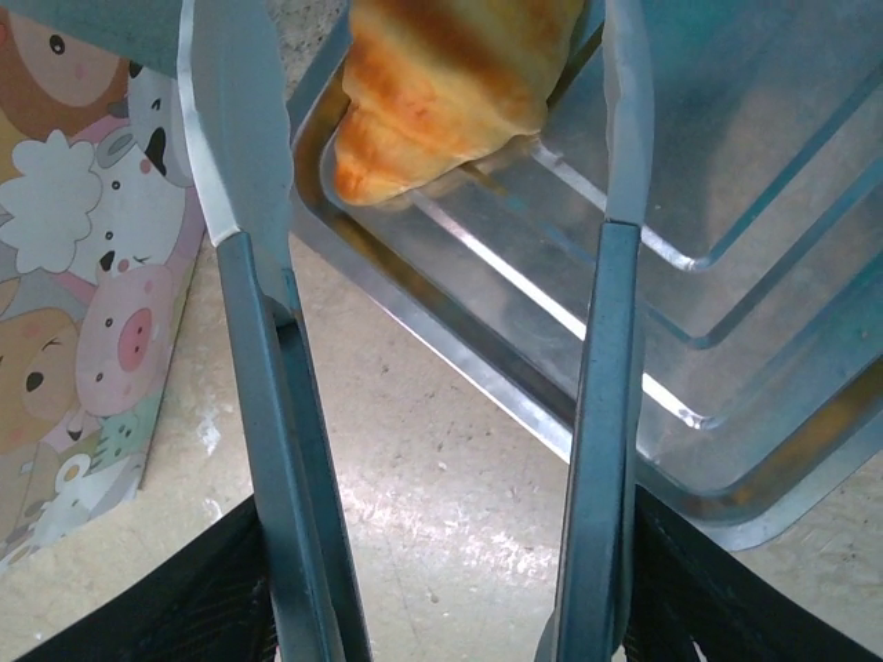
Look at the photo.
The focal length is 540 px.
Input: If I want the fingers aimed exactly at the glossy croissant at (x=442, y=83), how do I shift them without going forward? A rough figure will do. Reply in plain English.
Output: 0 cm to the left and 6 cm up should do it.
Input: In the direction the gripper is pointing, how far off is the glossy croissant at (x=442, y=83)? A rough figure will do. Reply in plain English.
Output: Around 12 cm forward.
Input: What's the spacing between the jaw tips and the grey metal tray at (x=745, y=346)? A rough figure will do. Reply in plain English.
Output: The gap is 16 cm.
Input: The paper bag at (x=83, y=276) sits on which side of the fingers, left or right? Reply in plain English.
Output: Easy: left.
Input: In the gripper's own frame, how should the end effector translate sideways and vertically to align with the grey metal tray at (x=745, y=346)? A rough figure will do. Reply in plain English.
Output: To center the grey metal tray at (x=745, y=346) on the tool axis, the gripper moves 11 cm to the right and 3 cm down.
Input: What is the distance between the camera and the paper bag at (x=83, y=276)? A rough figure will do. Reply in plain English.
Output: Around 19 cm.
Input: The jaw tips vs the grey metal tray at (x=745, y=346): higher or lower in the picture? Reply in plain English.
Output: The jaw tips are lower in the picture.
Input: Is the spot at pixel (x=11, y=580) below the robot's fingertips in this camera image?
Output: Yes.
